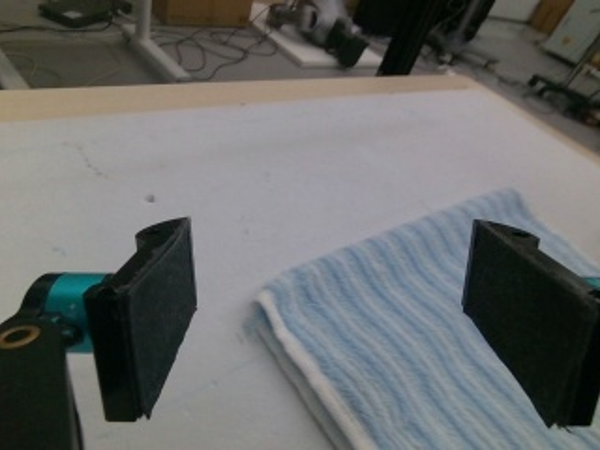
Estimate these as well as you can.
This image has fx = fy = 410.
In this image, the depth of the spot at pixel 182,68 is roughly 179cm.
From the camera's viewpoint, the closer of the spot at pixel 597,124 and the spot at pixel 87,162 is the spot at pixel 87,162.
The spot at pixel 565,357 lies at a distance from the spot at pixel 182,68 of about 195cm.
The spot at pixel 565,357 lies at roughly 7cm from the camera.
